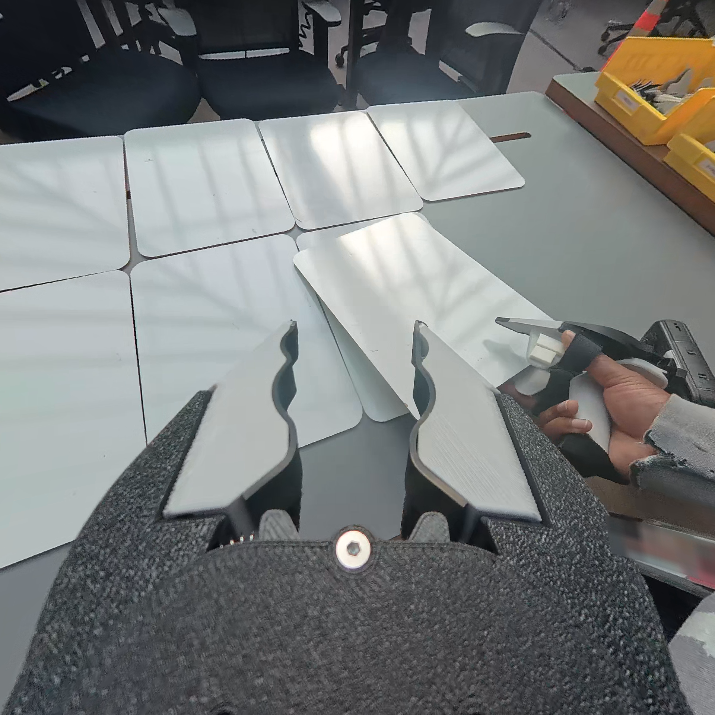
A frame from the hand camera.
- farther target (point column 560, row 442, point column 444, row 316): point column 444, row 316
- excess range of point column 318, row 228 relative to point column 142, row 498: 42cm
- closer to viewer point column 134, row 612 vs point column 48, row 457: point column 134, row 612
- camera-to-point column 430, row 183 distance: 56cm
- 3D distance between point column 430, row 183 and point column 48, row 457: 67cm
